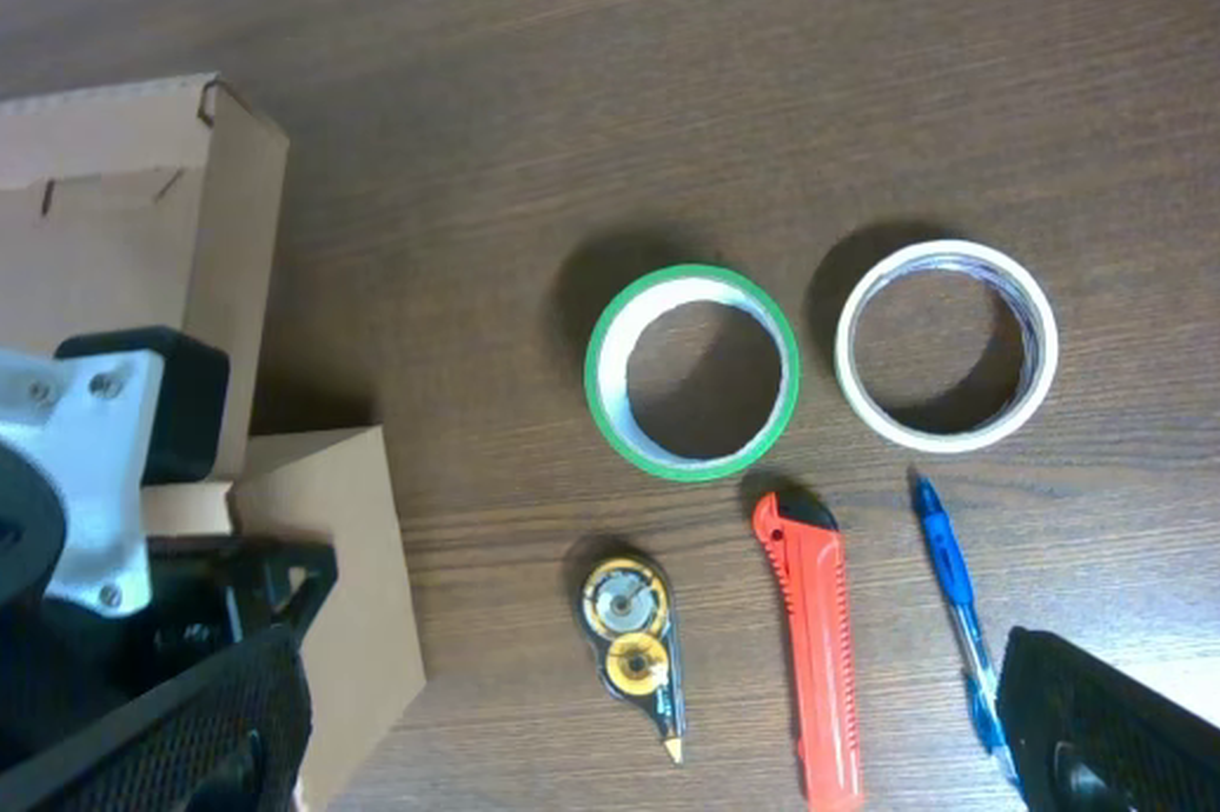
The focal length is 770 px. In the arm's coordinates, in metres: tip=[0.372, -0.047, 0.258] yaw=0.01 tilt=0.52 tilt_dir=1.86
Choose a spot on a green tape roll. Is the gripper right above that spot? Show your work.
Green tape roll: at (691, 283)
Spot straight below the gripper: (749, 498)
Offset right in the picture ≈ -0.023 m
Offset up in the picture ≈ 0.093 m
Picture right, in the arm's axes = (cos(yaw), sin(yaw)) = (cos(0.01), sin(0.01)) = (1.000, 0.010)
Picture up, in the arm's axes = (-sin(yaw), cos(yaw)) = (-0.010, 1.000)
Move = offset right × picture right + offset up × picture up = -0.023 × (1.000, 0.010) + 0.093 × (-0.010, 1.000) = (-0.024, 0.093) m
Target = tip + move = (0.372, -0.047) + (-0.024, 0.093) = (0.348, 0.046) m
Distance to move = √((-0.024)² + 0.093²) = 0.096 m
Lined up (within 0.02 m)? 0.096 ≥ 0.02, so no
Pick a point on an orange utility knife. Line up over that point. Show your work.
Orange utility knife: at (794, 526)
Spot straight below the gripper: (749, 498)
Offset right in the picture ≈ 0.021 m
Offset up in the picture ≈ -0.010 m
Picture right, in the arm's axes = (cos(yaw), sin(yaw)) = (cos(0.01), sin(0.01)) = (1.000, 0.010)
Picture up, in the arm's axes = (-sin(yaw), cos(yaw)) = (-0.010, 1.000)
Move = offset right × picture right + offset up × picture up = 0.021 × (1.000, 0.010) + (-0.010) × (-0.010, 1.000) = (0.021, -0.010) m
Target = tip + move = (0.372, -0.047) + (0.021, -0.010) = (0.393, -0.057) m
Distance to move = √(0.021² + (-0.010)²) = 0.023 m
Lined up already (within 0.02 m)? 0.023 ≥ 0.02, so no
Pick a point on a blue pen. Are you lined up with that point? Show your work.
Blue pen: at (945, 554)
Spot straight below the gripper: (749, 498)
Offset right in the picture ≈ 0.086 m
Offset up in the picture ≈ -0.022 m
Picture right, in the arm's axes = (cos(yaw), sin(yaw)) = (cos(0.01), sin(0.01)) = (1.000, 0.010)
Picture up, in the arm's axes = (-sin(yaw), cos(yaw)) = (-0.010, 1.000)
Move = offset right × picture right + offset up × picture up = 0.086 × (1.000, 0.010) + (-0.022) × (-0.010, 1.000) = (0.086, -0.021) m
Target = tip + move = (0.372, -0.047) + (0.086, -0.021) = (0.458, -0.068) m
Distance to move = √(0.086² + (-0.021)²) = 0.089 m
Lined up (within 0.02 m)? 0.089 ≥ 0.02, so no
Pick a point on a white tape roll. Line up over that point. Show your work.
White tape roll: at (962, 257)
Spot straight below the gripper: (749, 498)
Offset right in the picture ≈ 0.093 m
Offset up in the picture ≈ 0.107 m
Picture right, in the arm's axes = (cos(yaw), sin(yaw)) = (cos(0.01), sin(0.01)) = (1.000, 0.010)
Picture up, in the arm's axes = (-sin(yaw), cos(yaw)) = (-0.010, 1.000)
Move = offset right × picture right + offset up × picture up = 0.093 × (1.000, 0.010) + 0.107 × (-0.010, 1.000) = (0.092, 0.108) m
Target = tip + move = (0.372, -0.047) + (0.092, 0.108) = (0.464, 0.061) m
Distance to move = √(0.092² + 0.108²) = 0.142 m
Lined up already (within 0.02 m)? 0.142 ≥ 0.02, so no
